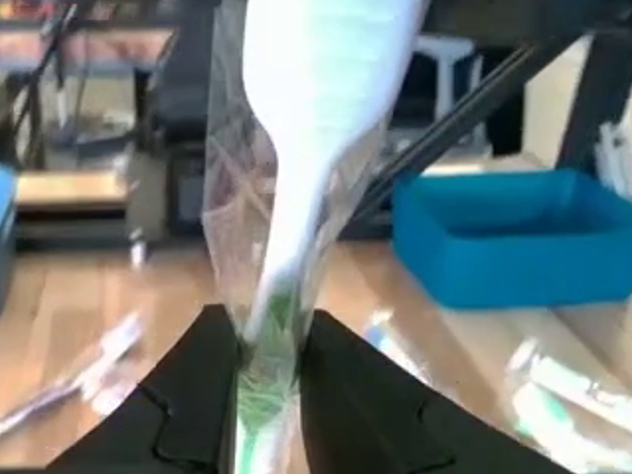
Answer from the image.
The wrapped toothbrush at (x=313, y=95) sits 0.083 meters from the camera.
Between point (x=631, y=368) and point (x=95, y=178), the more distant from the lens is point (x=95, y=178).
Comparing point (x=192, y=303) with point (x=629, y=76), the object at greater depth is point (x=629, y=76).
Point (x=488, y=299) and the wrapped toothbrush at (x=313, y=95) are 0.469 meters apart.
The distance between the lens and point (x=488, y=299) is 0.528 meters.
Point (x=631, y=368) and point (x=415, y=228) sit about 0.181 meters from each other.
